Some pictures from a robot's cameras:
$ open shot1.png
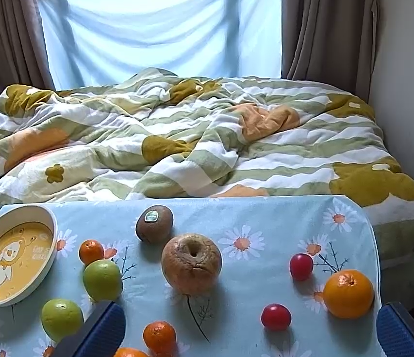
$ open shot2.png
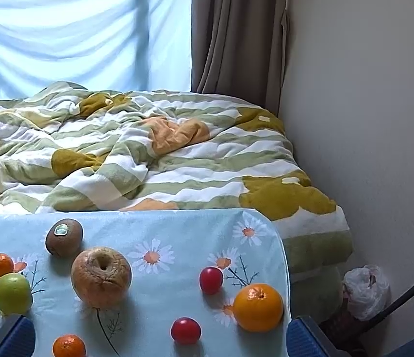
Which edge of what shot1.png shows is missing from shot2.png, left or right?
Left.
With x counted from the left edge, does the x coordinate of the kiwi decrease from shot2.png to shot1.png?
No.
